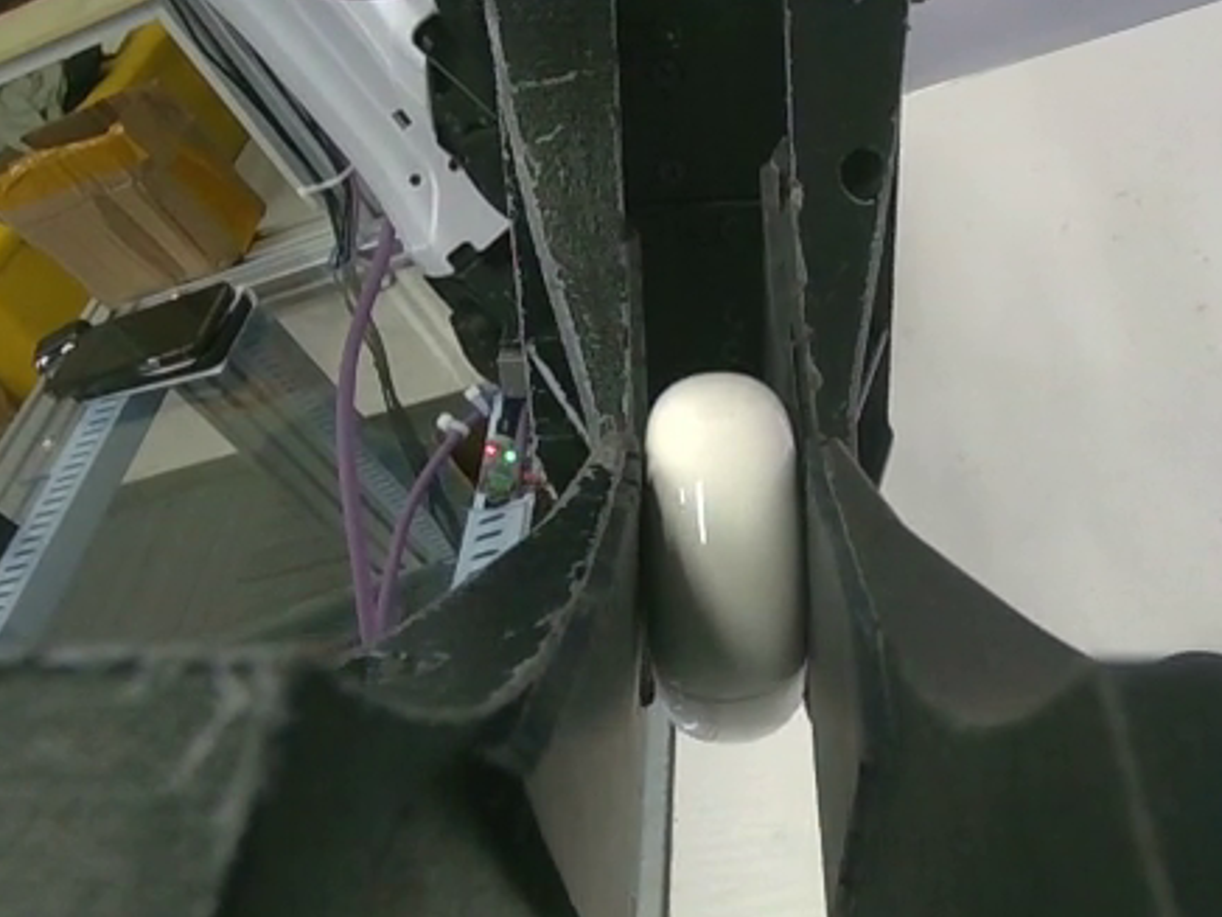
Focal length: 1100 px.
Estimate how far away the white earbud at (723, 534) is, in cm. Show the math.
Physical span ~ 4.4 cm
Opposite edges: (718, 373), (730, 738)
Span in pixels = sqrt((730 - 718)**2 + (738 - 373)**2) = 365 px
Distance = focal length * physical span / span in pixels = 1100 * 4.4 / 365 = 13.3 cm
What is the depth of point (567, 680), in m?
0.072
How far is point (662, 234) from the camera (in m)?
0.204
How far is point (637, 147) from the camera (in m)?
0.198
